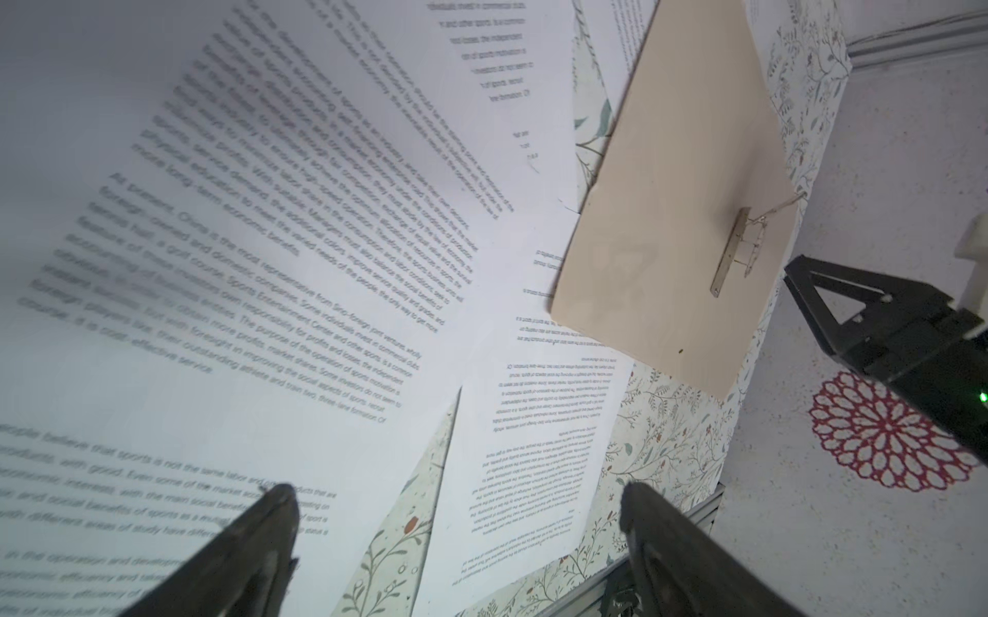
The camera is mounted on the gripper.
For the TCP to aim directly at the tan folder seen at (x=667, y=224), the required in-plane correction is 190 mm right and 8 mm up.
The tan folder seen at (x=667, y=224) lies ahead of the gripper tips, along the gripper axis, by 252 mm.
